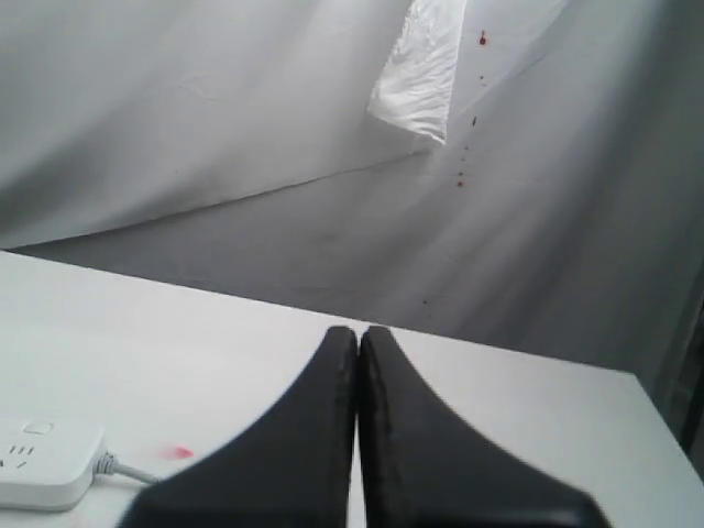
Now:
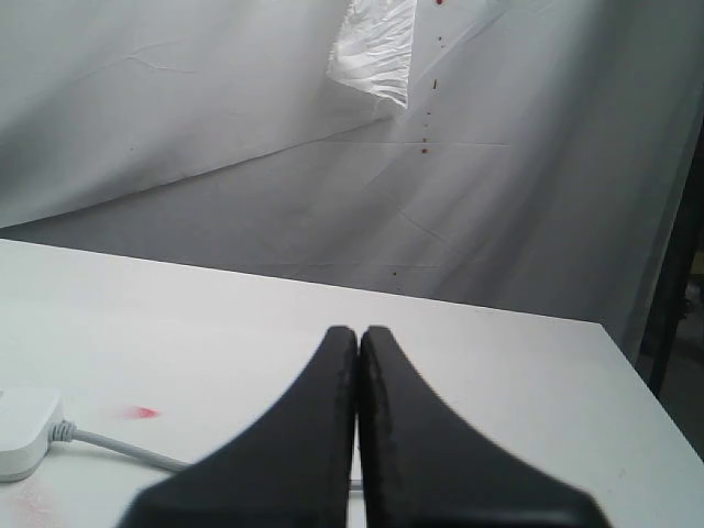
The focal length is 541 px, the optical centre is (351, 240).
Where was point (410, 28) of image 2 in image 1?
[452, 67]
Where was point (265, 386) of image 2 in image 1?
hidden
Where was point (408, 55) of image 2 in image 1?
[449, 93]
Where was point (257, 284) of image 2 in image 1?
[291, 316]
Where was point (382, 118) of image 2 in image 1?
[419, 151]
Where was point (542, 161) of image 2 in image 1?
[579, 200]
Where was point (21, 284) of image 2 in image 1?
[69, 307]
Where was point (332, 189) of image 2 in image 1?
[366, 219]
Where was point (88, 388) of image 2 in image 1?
[129, 419]
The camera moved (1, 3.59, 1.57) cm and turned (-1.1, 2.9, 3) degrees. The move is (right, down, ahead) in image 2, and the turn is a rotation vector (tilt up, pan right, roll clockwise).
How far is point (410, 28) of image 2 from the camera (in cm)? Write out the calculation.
Same point in image 1: (452, 67)
Lens distortion: small
With the camera's turn undone = (452, 67) rotated by (1.1, -2.9, -3) degrees = (415, 53)
Shift in y = 53 − 28 = 25 px
Pixels from centre = 53 − 240 = -187 px
Depth = (focal length × move down − pixels from centre × move ahead) ÷ shift = (541 × 3.59 − (-187) × 1.57) ÷ 25 = (1942.19 − (-293.59)) ÷ 25 = 2235.78 ÷ 25 = 89.4 cm
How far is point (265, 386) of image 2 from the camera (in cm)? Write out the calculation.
Same point in image 1: hidden, so can't triangulate
Estimated depth ≈ 51.1 cm
